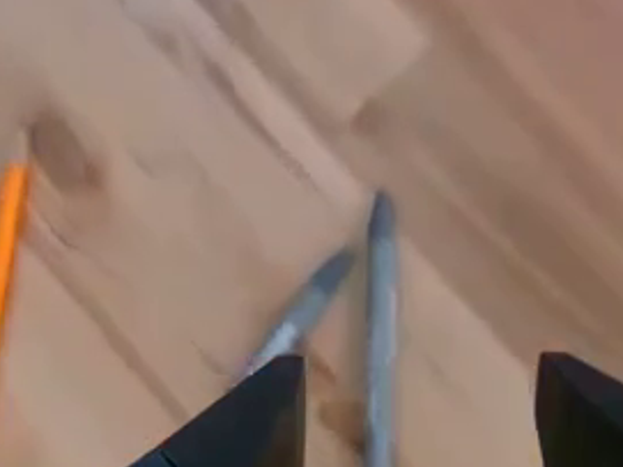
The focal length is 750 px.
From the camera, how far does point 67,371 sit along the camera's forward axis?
0.246 meters

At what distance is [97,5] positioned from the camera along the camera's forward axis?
24.3cm

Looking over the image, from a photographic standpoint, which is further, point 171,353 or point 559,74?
point 171,353

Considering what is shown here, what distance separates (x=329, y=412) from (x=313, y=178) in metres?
0.071

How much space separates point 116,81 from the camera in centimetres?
24.2

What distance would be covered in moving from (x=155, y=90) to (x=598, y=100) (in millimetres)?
133

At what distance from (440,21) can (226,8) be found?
0.215 feet

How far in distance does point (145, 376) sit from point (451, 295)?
10.0cm

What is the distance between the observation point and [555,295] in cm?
20.8

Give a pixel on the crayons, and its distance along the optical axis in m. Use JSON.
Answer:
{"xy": [382, 341], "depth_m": 0.219}

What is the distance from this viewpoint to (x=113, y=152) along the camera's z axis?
0.242 meters

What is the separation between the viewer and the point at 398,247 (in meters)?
0.219

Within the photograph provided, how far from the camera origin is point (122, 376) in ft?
0.791

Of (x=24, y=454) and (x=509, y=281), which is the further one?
(x=24, y=454)

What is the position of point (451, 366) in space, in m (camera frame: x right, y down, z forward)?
(0.041, 0.039, 0.216)

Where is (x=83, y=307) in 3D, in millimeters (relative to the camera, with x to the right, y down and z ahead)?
(-73, 24, 245)

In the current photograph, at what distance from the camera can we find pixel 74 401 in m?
0.245
